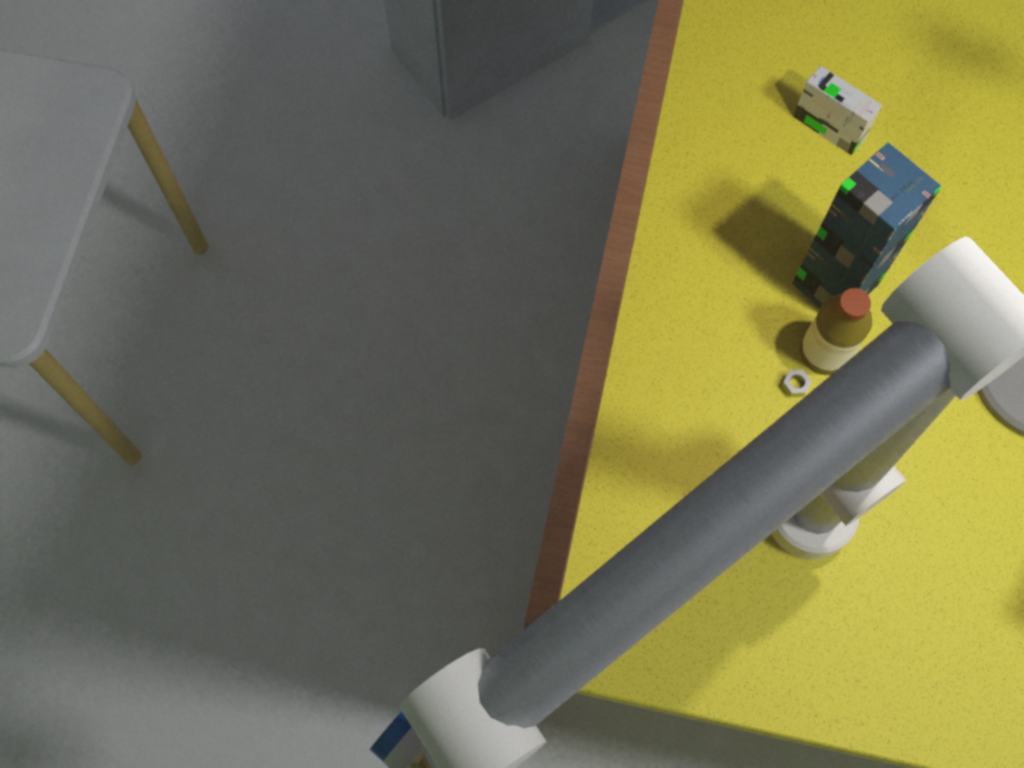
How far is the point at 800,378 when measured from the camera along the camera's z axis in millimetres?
1286

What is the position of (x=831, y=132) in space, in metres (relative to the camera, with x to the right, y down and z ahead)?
(0.367, -0.289, 1.385)

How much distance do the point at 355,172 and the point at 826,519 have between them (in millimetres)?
1217

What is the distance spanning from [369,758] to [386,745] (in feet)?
2.673

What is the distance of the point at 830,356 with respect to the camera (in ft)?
4.095

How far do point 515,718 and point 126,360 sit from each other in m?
1.389

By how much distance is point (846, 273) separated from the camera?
1.232 meters

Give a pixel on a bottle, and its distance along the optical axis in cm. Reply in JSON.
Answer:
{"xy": [837, 331], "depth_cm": 120.7}

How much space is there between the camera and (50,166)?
157.1 centimetres

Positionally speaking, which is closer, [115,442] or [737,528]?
[737,528]

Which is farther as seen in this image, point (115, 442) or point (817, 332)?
point (115, 442)

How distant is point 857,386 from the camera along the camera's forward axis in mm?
715

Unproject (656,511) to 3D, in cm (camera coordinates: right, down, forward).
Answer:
(14.9, 13.1, 123.9)

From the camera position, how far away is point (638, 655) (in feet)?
3.890

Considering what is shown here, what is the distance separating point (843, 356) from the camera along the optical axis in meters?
1.245

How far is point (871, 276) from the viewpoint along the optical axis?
123.4 cm

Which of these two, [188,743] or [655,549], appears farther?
[188,743]

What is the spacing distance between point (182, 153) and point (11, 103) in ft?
1.688
